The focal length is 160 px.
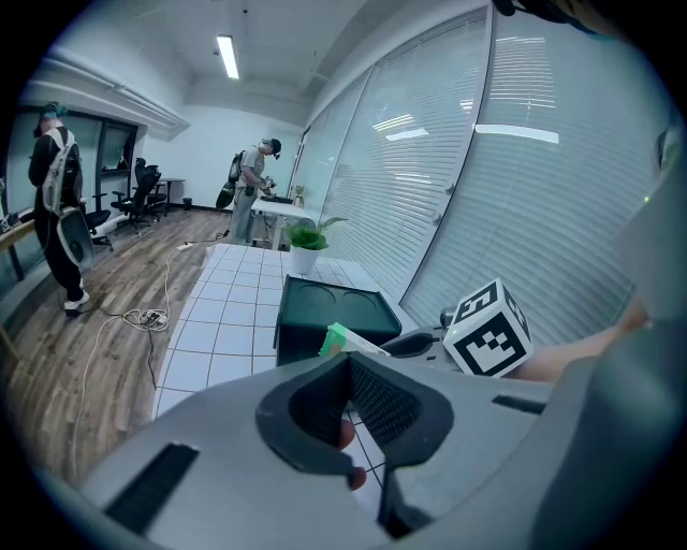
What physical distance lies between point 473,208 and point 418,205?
20.7 cm

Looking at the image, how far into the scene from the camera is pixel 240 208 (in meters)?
1.802

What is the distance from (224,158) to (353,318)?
4.407 meters

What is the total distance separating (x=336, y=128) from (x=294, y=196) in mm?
1054

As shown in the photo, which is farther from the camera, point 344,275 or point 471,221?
point 344,275

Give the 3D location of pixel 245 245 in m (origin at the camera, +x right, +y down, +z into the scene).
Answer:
(-1.437, -0.406, 2.101)

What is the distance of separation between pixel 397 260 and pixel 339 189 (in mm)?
802

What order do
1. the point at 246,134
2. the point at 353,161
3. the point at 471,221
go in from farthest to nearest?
the point at 246,134 > the point at 353,161 > the point at 471,221

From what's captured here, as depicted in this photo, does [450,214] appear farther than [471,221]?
Yes

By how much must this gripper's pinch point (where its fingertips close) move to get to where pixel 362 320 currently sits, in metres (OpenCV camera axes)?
(0.026, 0.041, 0.206)

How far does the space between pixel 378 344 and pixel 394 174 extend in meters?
0.709

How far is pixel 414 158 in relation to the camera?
22.00 inches

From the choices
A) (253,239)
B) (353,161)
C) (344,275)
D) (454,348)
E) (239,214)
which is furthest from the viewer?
(253,239)

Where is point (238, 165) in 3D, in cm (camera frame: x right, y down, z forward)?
(-134.8, -136.6, 161.4)

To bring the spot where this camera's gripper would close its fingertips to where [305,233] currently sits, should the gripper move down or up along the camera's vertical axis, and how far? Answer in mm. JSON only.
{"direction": "up", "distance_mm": 178}

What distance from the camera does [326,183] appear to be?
136.7cm

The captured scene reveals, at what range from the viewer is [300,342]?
0.264m

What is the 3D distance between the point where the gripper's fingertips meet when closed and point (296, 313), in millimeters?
188

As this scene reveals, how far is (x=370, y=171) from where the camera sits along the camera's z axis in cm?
81.5

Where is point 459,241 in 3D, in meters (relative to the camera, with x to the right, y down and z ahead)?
(0.345, -0.098, 0.425)

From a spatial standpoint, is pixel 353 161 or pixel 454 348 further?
pixel 353 161

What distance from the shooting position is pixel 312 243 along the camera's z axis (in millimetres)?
487

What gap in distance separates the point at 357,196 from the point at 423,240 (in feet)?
1.841

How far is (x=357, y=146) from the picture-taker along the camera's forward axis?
0.954 m

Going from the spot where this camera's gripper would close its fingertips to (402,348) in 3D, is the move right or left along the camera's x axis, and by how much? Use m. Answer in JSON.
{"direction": "right", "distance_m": 0.079}

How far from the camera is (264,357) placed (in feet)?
0.795

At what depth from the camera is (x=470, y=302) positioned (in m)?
0.155
